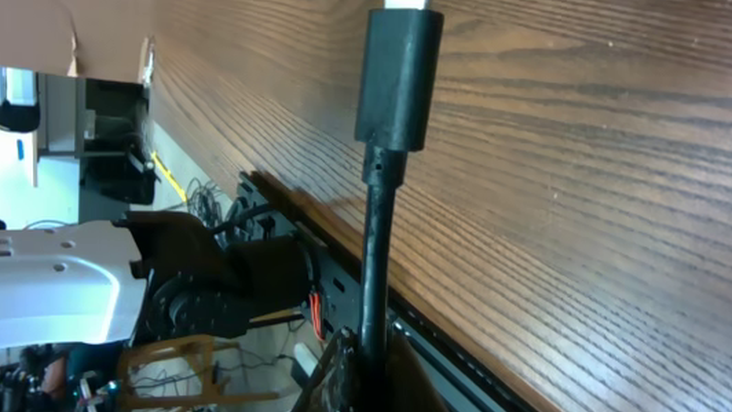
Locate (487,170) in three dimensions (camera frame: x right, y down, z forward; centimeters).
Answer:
(7.7, -2.3, 27.8)

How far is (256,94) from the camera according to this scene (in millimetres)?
495

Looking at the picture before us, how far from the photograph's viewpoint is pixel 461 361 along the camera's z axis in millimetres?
296

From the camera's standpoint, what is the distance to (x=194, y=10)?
1.994 feet

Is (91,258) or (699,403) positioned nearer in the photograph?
(699,403)

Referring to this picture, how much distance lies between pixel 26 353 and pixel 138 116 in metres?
2.631

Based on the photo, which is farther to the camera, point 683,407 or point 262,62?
point 262,62

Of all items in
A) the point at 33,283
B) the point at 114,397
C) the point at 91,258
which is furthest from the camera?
the point at 114,397

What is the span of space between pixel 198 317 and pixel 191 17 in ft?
1.563

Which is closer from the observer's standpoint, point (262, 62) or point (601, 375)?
point (601, 375)

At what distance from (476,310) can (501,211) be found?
70 mm

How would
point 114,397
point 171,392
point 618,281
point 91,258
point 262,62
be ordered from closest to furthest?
point 618,281, point 91,258, point 262,62, point 114,397, point 171,392

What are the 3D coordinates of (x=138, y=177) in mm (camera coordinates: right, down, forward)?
(-1885, -243, 3748)

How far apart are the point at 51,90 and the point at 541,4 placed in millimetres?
3924

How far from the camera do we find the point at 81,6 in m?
0.669

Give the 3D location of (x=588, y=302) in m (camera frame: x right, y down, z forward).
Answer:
(0.120, 0.052, 0.237)

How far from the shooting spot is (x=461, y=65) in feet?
0.936

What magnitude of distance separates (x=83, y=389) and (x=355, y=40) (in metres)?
1.580

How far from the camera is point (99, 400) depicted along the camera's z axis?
1.458m

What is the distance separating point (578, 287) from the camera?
0.790 ft

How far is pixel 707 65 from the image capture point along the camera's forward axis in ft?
0.614

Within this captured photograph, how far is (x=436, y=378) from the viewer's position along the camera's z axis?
0.301 metres

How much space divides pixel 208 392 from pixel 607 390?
7.728ft
